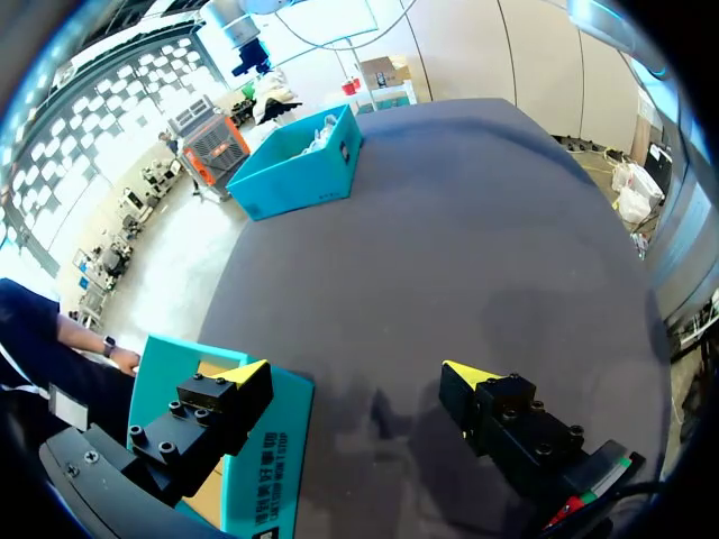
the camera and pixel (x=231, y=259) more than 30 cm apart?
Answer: yep
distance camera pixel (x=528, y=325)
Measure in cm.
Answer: 26.0 cm
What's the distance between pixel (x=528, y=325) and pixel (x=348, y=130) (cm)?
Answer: 64.1 cm
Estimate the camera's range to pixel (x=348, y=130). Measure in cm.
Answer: 59.3 cm
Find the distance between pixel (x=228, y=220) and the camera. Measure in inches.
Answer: 100.8 in
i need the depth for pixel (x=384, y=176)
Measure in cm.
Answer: 54.5 cm
